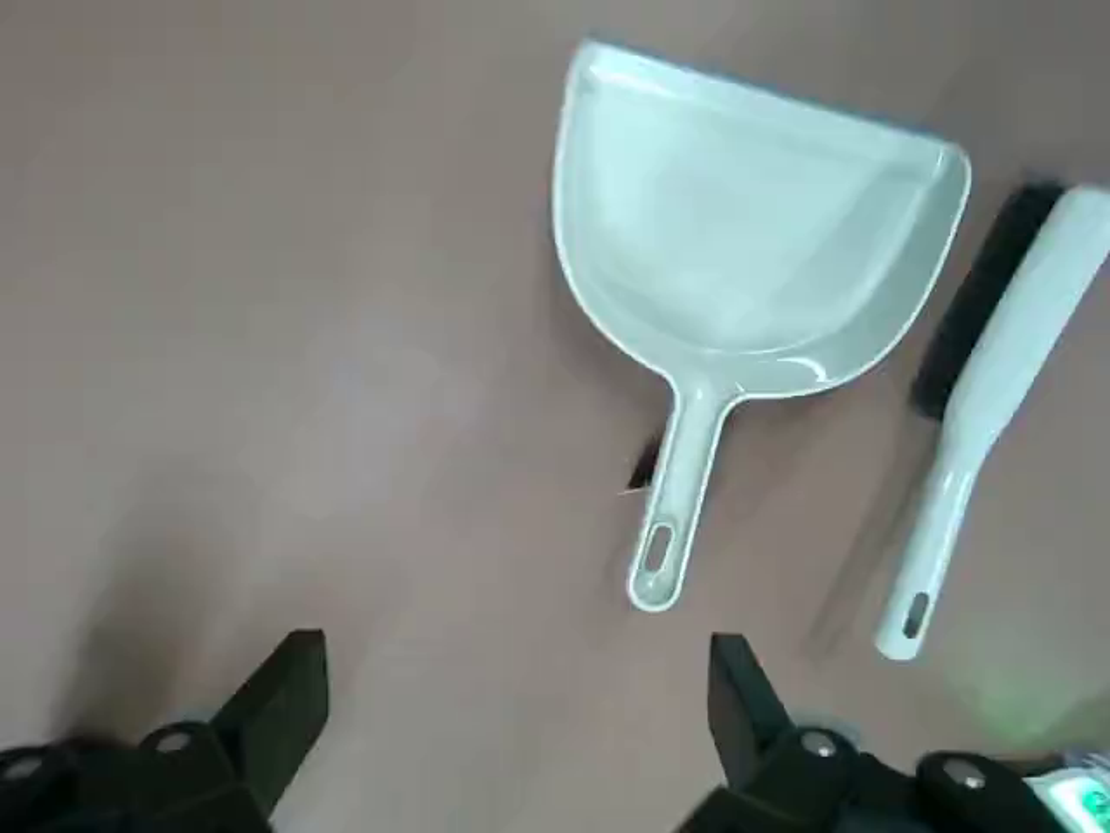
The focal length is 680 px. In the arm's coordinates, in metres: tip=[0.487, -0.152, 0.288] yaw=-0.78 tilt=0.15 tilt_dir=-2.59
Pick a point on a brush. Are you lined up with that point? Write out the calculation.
Brush: at (1046, 250)
Spot straight below the gripper: (567, 385)
Offset right in the picture ≈ 0.257 m
Offset up in the picture ≈ 0.083 m
Picture right, in the arm's axes = (cos(yaw), sin(yaw)) = (cos(-0.78), sin(-0.78)) = (0.711, -0.703)
Picture up, in the arm's axes = (-sin(yaw), cos(yaw)) = (0.703, 0.711)
Move = offset right × picture right + offset up × picture up = 0.257 × (0.711, -0.703) + 0.083 × (0.703, 0.711) = (0.241, -0.122) m
Goal = tip + move = (0.487, -0.152) + (0.241, -0.122) = (0.728, -0.274) m
Distance to move = √(0.241² + (-0.122)²) = 0.270 m
Lined up (within 0.02 m)? 0.270 ≥ 0.02, so no
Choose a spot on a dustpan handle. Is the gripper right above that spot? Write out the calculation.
Dustpan handle: at (699, 415)
Spot straight below the gripper: (567, 385)
Offset right in the picture ≈ 0.077 m
Offset up in the picture ≈ -0.007 m
Picture right, in the arm's axes = (cos(yaw), sin(yaw)) = (cos(-0.78), sin(-0.78)) = (0.711, -0.703)
Picture up, in the arm's axes = (-sin(yaw), cos(yaw)) = (0.703, 0.711)
Move = offset right × picture right + offset up × picture up = 0.077 × (0.711, -0.703) + (-0.007) × (0.703, 0.711) = (0.050, -0.059) m
Goal = tip + move = (0.487, -0.152) + (0.050, -0.059) = (0.537, -0.211) m
Distance to move = √(0.050² + (-0.059)²) = 0.077 m
Lined up (within 0.02 m)? 0.077 ≥ 0.02, so no
